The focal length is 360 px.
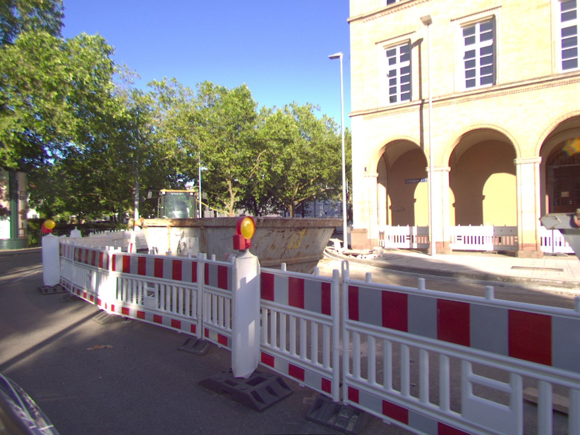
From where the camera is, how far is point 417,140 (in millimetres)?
14393

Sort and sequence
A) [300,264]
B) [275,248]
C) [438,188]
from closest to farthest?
[275,248], [300,264], [438,188]

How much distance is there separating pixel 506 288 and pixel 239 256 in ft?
22.8

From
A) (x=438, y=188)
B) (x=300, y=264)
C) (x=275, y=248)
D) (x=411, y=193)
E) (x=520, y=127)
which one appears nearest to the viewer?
(x=275, y=248)

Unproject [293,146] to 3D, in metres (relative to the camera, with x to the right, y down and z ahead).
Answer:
(0.40, -6.72, 35.54)

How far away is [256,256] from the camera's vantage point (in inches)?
199

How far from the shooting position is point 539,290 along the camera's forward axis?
8359 mm

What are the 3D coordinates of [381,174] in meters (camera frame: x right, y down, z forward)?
(4.73, -2.15, 18.44)

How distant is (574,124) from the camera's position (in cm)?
1364

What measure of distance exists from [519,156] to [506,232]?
374 centimetres

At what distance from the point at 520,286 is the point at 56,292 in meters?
10.6

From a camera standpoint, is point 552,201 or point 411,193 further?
point 411,193

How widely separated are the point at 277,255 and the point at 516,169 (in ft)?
46.2

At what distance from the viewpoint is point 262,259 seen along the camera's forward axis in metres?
5.16

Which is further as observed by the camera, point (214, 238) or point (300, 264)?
point (300, 264)

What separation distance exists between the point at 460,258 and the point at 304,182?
39.7 m

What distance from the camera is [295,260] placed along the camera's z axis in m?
5.57

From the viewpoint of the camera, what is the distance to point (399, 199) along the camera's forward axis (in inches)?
709

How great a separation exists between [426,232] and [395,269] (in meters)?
4.63

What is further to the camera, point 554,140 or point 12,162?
point 12,162

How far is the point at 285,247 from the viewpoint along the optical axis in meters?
5.33

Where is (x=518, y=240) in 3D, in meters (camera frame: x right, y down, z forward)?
(8.10, 0.80, 12.50)

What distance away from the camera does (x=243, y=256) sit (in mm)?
4969
